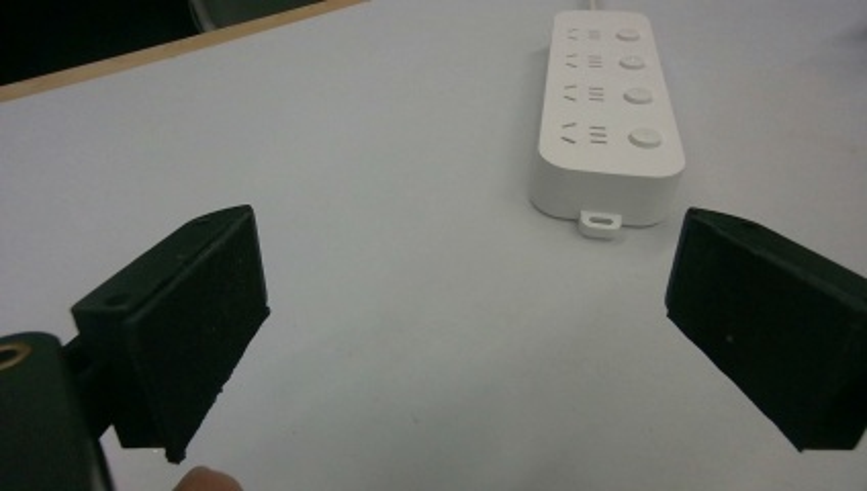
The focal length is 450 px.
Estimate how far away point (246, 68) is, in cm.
38.1
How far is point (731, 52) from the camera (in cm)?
35.2
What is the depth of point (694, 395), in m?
0.160
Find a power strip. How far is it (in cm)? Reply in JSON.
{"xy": [610, 168], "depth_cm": 20.5}
